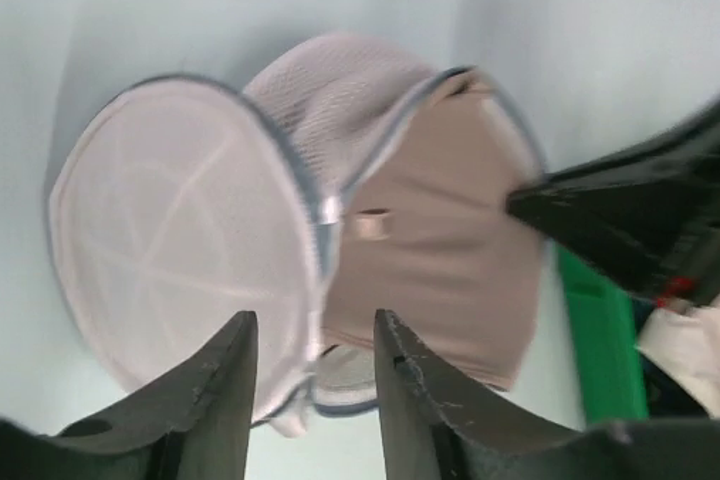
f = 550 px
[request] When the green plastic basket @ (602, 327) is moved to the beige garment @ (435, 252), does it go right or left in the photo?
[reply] left
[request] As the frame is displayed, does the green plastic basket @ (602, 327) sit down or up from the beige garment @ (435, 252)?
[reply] down
